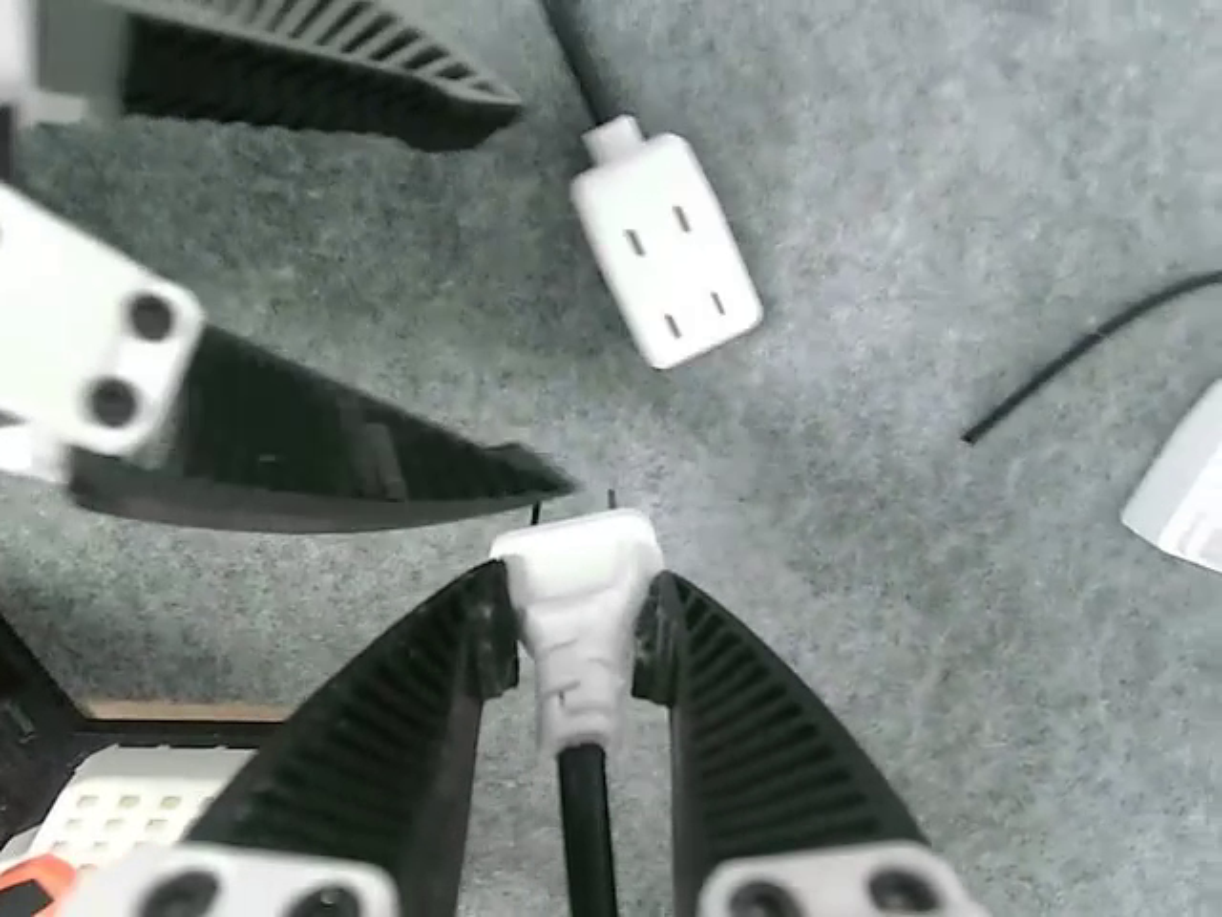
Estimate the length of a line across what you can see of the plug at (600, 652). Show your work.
Real size ≈ 2.9 cm
Endpoints: (567, 520), (620, 726)
Size in pixels = √((620 − 567)² + (726 − 520)²) = 213 px
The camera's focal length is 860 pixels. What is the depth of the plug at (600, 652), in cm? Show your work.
Depth = focal length × real size / size in pixels = 860 × 2.9 / 213 = 11.7 cm
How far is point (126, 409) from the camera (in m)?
0.09
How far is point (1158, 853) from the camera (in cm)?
29.3
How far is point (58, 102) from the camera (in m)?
0.10
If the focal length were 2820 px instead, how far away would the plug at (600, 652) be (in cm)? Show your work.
Depth = focal length × real size / size in pixels = 2820 × 2.9 / 213 = 38.4 cm
